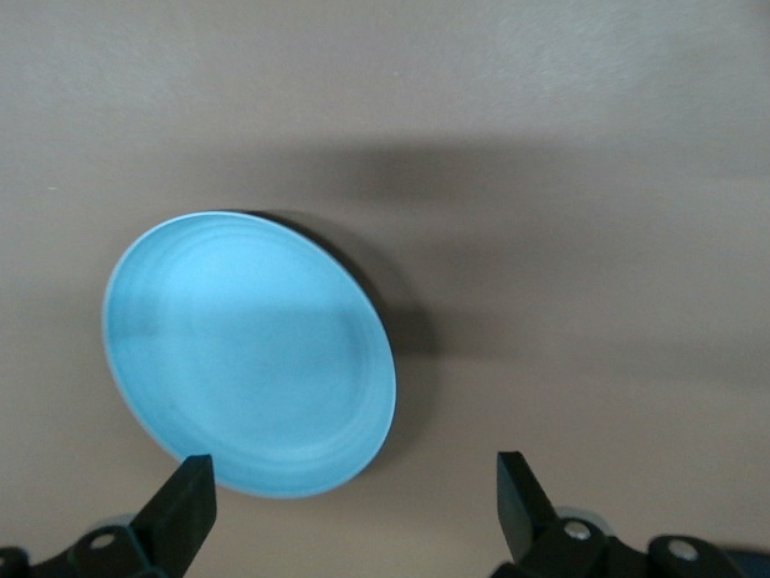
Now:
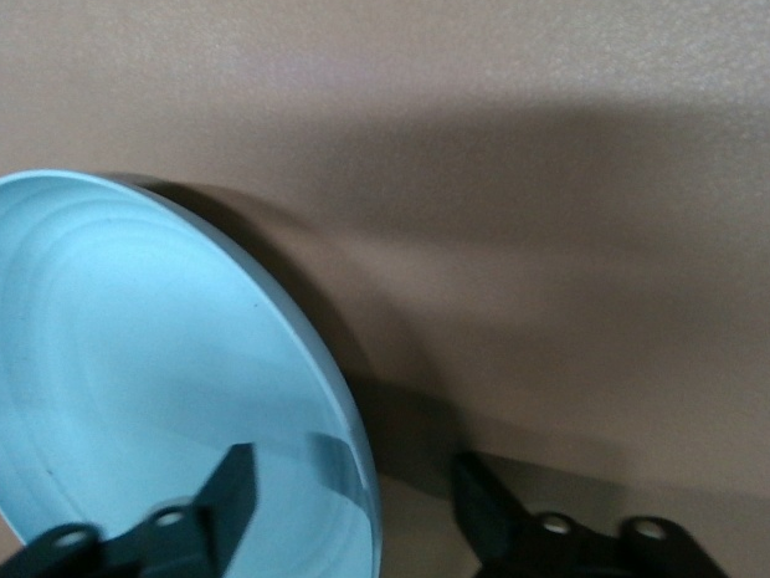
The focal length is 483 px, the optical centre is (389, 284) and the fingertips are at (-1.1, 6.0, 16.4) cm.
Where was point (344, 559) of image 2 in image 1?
[373, 401]
